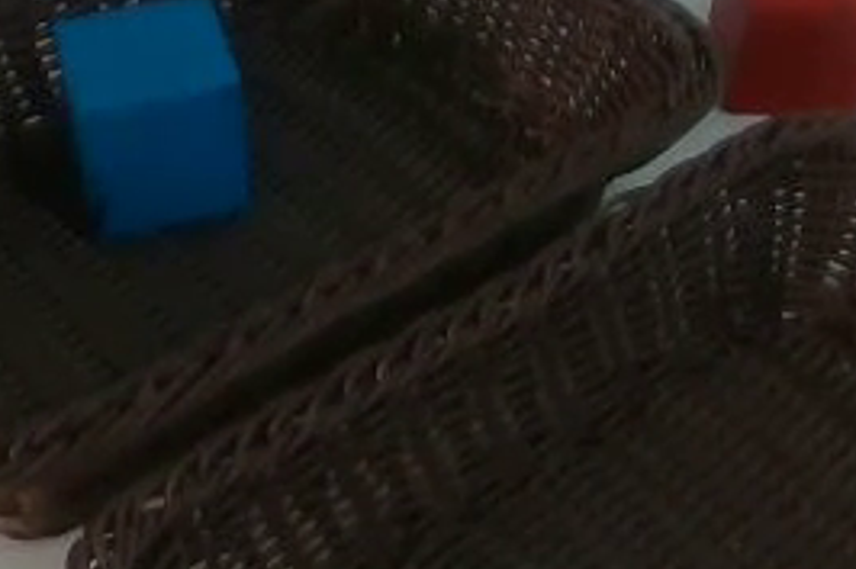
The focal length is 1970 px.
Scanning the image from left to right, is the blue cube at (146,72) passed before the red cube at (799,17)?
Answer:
yes
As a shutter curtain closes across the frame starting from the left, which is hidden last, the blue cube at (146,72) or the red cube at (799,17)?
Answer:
the red cube
